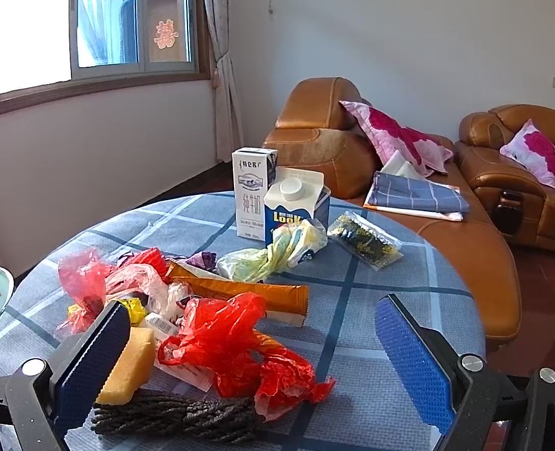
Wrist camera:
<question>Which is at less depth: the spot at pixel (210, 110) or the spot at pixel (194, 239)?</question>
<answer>spot at pixel (194, 239)</answer>
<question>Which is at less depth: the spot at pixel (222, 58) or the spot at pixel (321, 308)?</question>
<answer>spot at pixel (321, 308)</answer>
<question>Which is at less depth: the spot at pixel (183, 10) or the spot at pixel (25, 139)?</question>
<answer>spot at pixel (25, 139)</answer>
